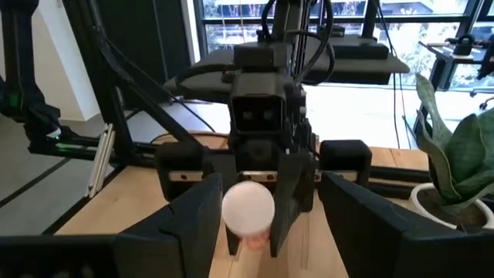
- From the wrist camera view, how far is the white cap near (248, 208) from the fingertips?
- 24 mm
